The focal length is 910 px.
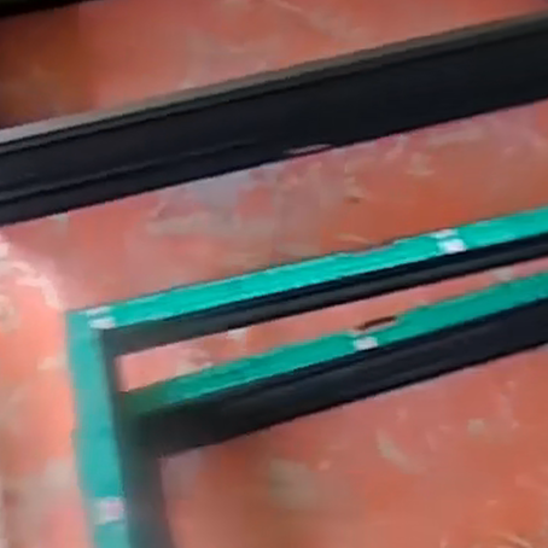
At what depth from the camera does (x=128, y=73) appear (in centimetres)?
189.9

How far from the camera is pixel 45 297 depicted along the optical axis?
1647 millimetres

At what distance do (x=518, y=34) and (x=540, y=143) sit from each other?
212mm

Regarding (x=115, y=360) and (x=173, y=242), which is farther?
(x=173, y=242)

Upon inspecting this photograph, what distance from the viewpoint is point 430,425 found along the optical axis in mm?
1500

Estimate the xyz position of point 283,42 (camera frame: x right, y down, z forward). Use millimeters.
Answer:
(19, -479, 1894)

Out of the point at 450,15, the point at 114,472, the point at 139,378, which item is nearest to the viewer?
the point at 114,472

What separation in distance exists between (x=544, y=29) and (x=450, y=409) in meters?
0.771

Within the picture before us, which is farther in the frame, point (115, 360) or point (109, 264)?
point (109, 264)

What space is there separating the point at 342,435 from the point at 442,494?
185 millimetres

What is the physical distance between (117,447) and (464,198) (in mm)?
799

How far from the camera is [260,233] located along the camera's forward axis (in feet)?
5.636

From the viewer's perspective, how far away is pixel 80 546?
4.698 ft

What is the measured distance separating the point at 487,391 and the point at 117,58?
1007mm

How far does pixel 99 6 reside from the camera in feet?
6.125

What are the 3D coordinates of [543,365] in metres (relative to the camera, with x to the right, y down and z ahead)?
(0.459, 0.155, 1.540)

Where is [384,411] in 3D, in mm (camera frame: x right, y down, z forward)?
(184, 228, 1511)

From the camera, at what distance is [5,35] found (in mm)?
1866

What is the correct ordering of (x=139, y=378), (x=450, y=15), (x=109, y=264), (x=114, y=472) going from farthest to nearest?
(x=450, y=15)
(x=109, y=264)
(x=139, y=378)
(x=114, y=472)

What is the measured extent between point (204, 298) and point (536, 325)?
22.36 inches

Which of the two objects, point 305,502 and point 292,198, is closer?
point 305,502

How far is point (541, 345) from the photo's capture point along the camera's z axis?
1550mm

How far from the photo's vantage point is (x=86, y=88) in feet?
6.248
